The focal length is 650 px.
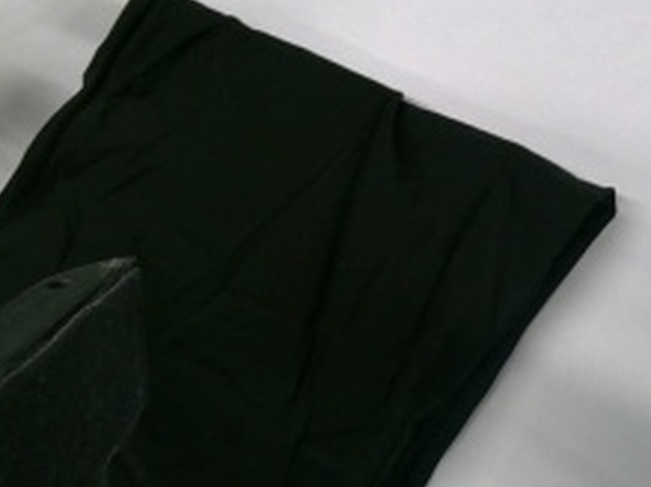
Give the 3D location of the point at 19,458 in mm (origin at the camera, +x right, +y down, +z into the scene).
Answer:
(-29, 21, 65)

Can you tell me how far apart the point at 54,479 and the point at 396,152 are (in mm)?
157

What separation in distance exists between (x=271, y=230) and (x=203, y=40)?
0.10m

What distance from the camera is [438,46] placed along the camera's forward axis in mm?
245

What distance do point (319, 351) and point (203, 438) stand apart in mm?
41

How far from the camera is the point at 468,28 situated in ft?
0.80

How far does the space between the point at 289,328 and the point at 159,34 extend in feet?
0.50

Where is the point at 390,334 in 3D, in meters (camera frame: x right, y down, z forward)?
(0.019, 0.025, 0.181)

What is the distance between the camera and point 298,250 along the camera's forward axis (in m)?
0.21

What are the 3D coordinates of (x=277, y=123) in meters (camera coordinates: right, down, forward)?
(-0.017, -0.045, 0.241)

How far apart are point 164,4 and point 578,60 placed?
176mm

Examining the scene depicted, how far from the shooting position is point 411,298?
0.599ft

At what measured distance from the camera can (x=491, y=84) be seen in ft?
0.73

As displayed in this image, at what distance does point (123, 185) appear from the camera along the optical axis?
0.25m

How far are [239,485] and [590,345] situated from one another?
0.10 meters

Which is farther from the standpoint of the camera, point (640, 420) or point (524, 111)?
point (524, 111)

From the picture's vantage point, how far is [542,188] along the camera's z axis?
0.18m

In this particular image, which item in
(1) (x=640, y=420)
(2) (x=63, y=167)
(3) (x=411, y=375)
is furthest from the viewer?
(2) (x=63, y=167)

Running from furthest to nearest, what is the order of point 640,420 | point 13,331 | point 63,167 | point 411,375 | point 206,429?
1. point 63,167
2. point 206,429
3. point 411,375
4. point 640,420
5. point 13,331

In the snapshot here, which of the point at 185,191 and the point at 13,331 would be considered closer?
the point at 13,331

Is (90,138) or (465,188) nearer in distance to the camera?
(465,188)

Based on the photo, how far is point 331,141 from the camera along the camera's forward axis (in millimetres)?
225

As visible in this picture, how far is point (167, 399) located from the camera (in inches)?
7.98
